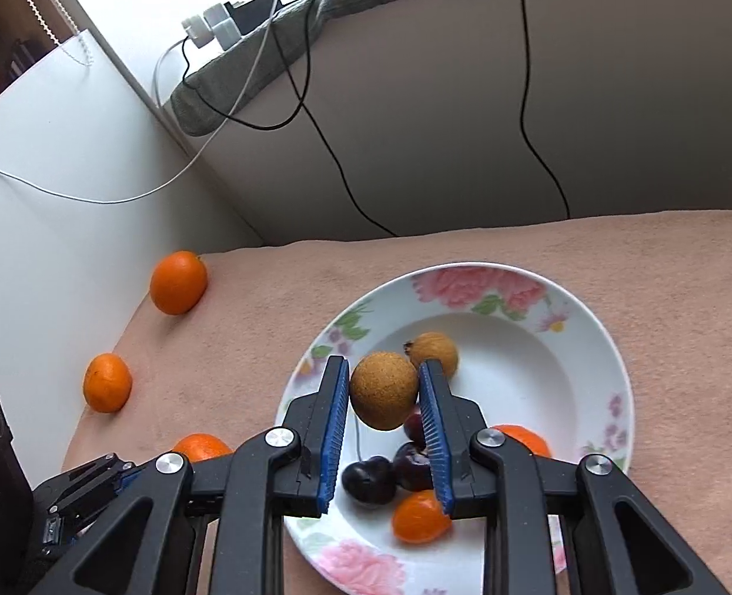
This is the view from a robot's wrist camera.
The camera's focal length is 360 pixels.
[request] The brown fruit at [383, 397] from the oranges at [179, 282], distance (m)? Tell me briefly.
[reply] Around 0.33 m, point to point.
[request] What's the range from the camera to pixel [333, 416] (m)? Answer in a sentence.
[reply] I'd estimate 0.09 m.
[request] Is it the oranges at [179, 282] or the brown fruit at [383, 397] that's farther from the camera? Answer in a sentence.
[reply] The oranges are further.
